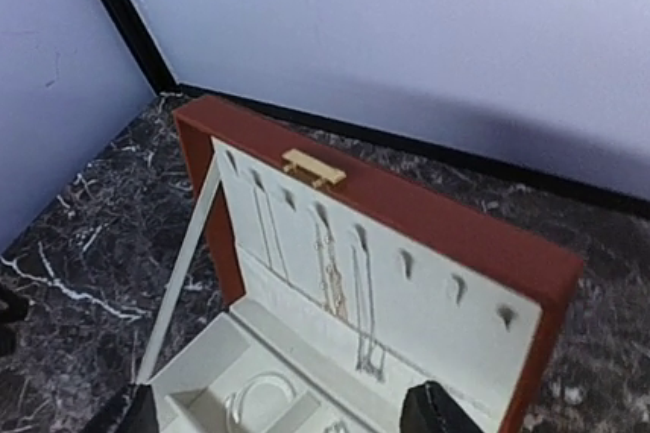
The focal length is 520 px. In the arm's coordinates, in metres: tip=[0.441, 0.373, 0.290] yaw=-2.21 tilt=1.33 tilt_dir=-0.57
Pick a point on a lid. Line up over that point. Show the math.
Lid: at (410, 287)
Spot straight below the gripper: below the picture
Error right in the picture ≈ 0.029 m
Error up in the picture ≈ 0.092 m
Picture right, in the arm's axes = (cos(yaw), sin(yaw)) = (cos(-2.21), sin(-2.21)) = (-0.597, -0.803)
Picture up, in the arm's axes = (-sin(yaw), cos(yaw)) = (0.803, -0.597)
Move = error right · picture right + error up · picture up = 0.029 · (-0.597, -0.803) + 0.092 · (0.803, -0.597) = (0.057, -0.078) m
Goal = tip + move = (0.441, 0.373) + (0.057, -0.078) = (0.498, 0.295) m
Length of the move = √(0.057² + (-0.078)²) = 0.097 m
Already lined up (within 0.02 m)? 0.097 ≥ 0.02, so no
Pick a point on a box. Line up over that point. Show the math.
Box: at (371, 287)
Spot straight below the gripper: below the picture
Error right in the picture ≈ 0.009 m
Error up in the picture ≈ 0.109 m
Picture right, in the arm's axes = (cos(yaw), sin(yaw)) = (cos(-2.21), sin(-2.21)) = (-0.597, -0.803)
Picture up, in the arm's axes = (-sin(yaw), cos(yaw)) = (0.803, -0.597)
Move = error right · picture right + error up · picture up = 0.009 · (-0.597, -0.803) + 0.109 · (0.803, -0.597) = (0.082, -0.072) m
Goal = tip + move = (0.441, 0.373) + (0.082, -0.072) = (0.523, 0.301) m
Length of the move = √(0.082² + (-0.072)²) = 0.109 m
Already lined up (within 0.02 m)? 0.109 ≥ 0.02, so no
